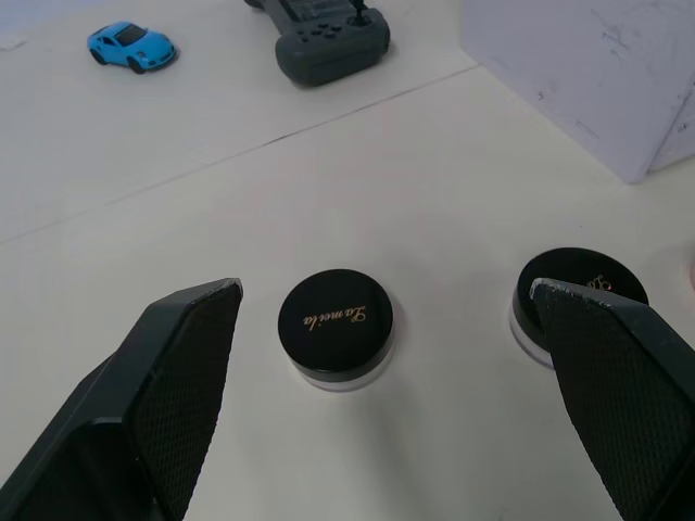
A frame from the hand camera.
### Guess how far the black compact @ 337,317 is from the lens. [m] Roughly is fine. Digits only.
0.19

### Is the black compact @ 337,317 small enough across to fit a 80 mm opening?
Yes

